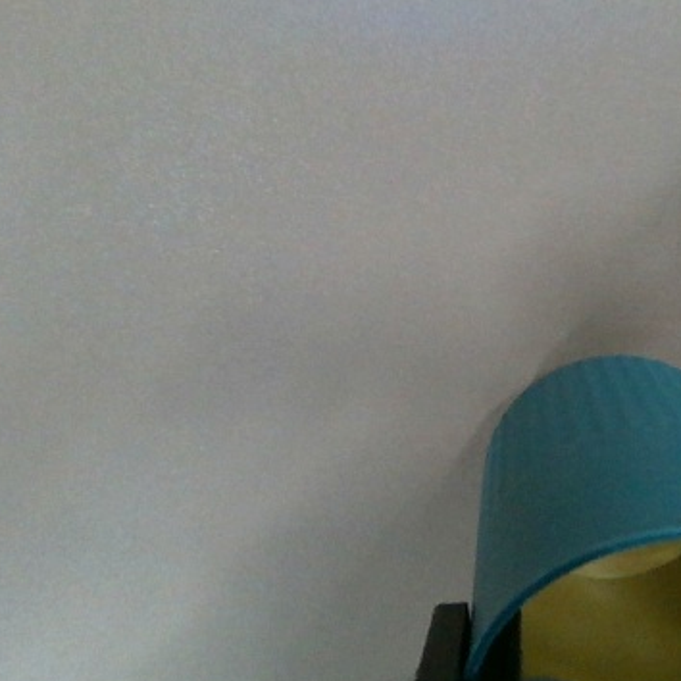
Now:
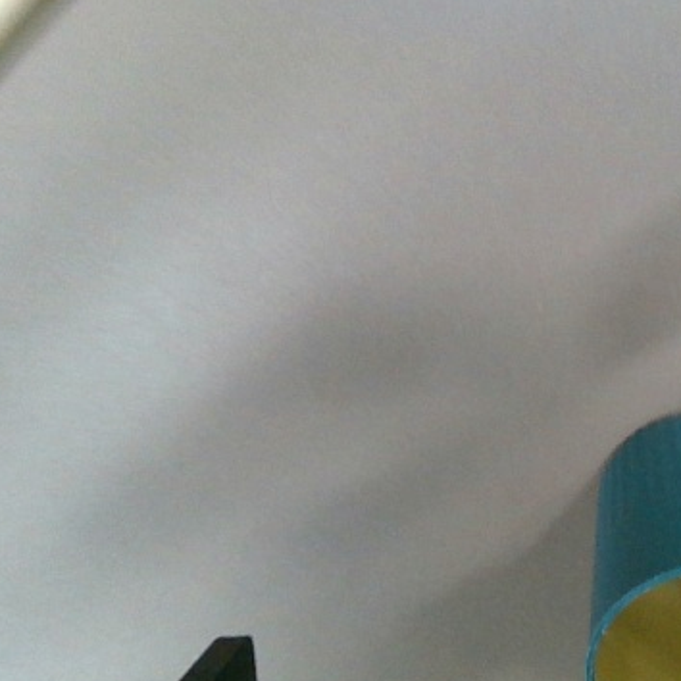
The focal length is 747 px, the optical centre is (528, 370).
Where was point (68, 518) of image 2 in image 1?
out of view
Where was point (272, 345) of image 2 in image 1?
[7, 327]
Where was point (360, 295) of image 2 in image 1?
[102, 243]
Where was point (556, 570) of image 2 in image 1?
[426, 542]
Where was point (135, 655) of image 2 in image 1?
out of view
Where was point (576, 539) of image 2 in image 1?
[440, 501]
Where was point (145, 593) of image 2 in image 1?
out of view
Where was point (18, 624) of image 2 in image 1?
out of view
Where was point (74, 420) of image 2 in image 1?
out of view
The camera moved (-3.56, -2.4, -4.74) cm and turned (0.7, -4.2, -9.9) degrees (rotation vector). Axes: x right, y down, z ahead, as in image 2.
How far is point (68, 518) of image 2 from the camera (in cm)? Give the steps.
Match in image 1: out of view, so can't triangulate
Depth ≈ 30.1 cm
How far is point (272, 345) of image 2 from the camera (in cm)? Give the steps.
Match in image 1: (7, 327)
Lens distortion: too large to triangulate
Depth ≈ 26.5 cm
